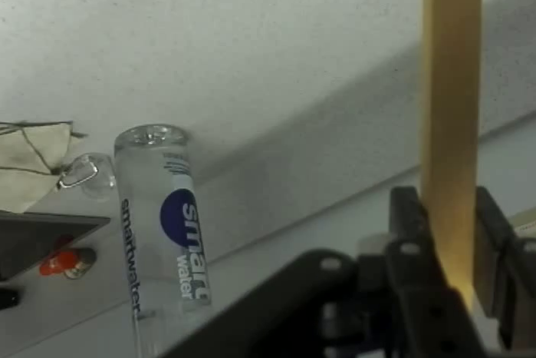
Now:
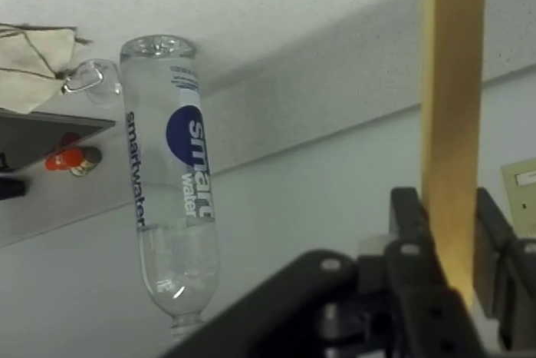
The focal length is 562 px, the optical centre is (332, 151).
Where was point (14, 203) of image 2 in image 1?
[6, 314]
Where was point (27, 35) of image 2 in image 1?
[24, 132]
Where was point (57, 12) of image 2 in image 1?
[54, 108]
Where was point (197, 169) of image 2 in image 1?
[192, 250]
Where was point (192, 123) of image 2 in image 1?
[186, 205]
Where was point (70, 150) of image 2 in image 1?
[64, 252]
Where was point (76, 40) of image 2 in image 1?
[71, 134]
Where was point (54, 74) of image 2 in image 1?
[50, 170]
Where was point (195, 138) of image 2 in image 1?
[188, 220]
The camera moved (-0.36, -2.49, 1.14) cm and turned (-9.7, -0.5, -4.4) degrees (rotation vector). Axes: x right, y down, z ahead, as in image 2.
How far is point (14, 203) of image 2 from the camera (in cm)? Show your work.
Match in image 1: (6, 314)
Lens distortion: small
Corrected for the turn = (6, 314) rotated by (9.7, 0.5, 4.4) degrees = (15, 190)
Parallax in y = 190 - 203 = -13 px
Pixels from centre = 190 - 151 = 39 px
Depth = (focal length * move down - pixels from centre * move ahead) / parallax = (562 * (-2.49) - 39 * 1.14) / (-13) = (-1399.38 - 44.46) / (-13) = -1443.84 / (-13) = 111.1 cm
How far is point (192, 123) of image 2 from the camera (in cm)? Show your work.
Match in image 1: (186, 205)
Lens distortion: small
Corrected for the turn = (186, 205) rotated by (9.7, 0.5, 4.4) degrees = (191, 99)
Parallax in y = 99 - 123 = -24 px
Pixels from centre = 99 - 151 = -52 px
Depth = (focal length * move down - pixels from centre * move ahead) / parallax = (562 * (-2.49) - (-52) * 1.14) / (-24) = (-1399.38 - (-59.28)) / (-24) = -1340.1 / (-24) = 55.8 cm
